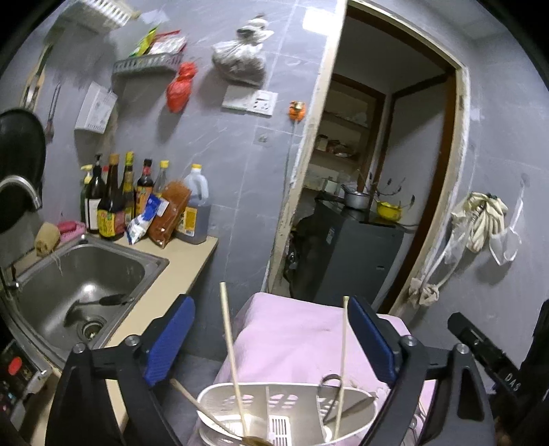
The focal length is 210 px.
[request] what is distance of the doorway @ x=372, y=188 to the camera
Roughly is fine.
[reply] 177 cm
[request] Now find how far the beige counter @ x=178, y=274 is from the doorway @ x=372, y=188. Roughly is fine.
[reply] 182 cm
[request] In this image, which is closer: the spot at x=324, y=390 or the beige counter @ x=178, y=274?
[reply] the spot at x=324, y=390
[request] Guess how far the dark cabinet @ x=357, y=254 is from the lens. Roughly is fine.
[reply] 118 cm
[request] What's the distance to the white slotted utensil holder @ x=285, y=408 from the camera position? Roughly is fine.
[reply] 21 cm
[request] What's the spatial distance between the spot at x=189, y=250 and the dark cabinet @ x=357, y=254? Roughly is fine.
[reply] 95 cm
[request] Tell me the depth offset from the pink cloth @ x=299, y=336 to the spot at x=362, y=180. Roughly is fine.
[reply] 143 cm
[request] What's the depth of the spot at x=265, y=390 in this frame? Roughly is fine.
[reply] 18 cm
